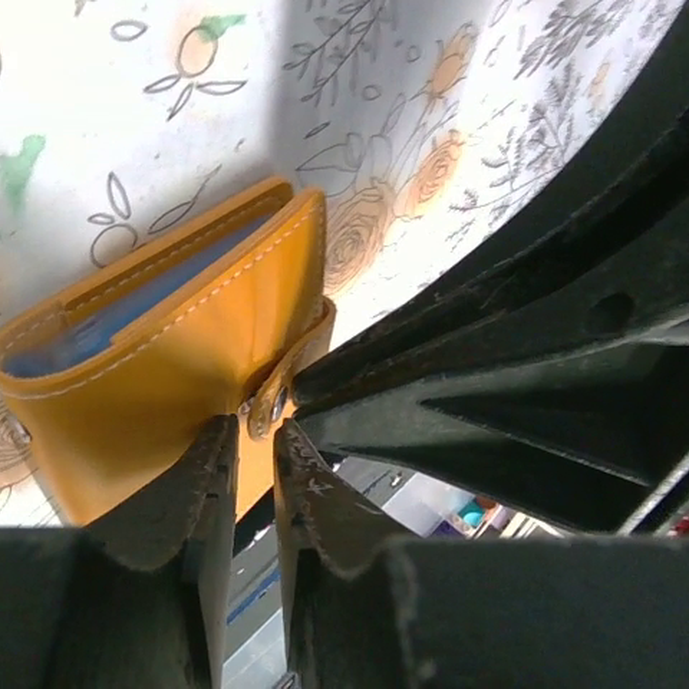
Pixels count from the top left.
[request] From the camera, how far is the card holder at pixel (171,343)?
a: 8 inches b: 15 inches c: 4 inches
[reply] c
[request] hmm, the card holder... left of my hand or right?
a: right b: left
[reply] b
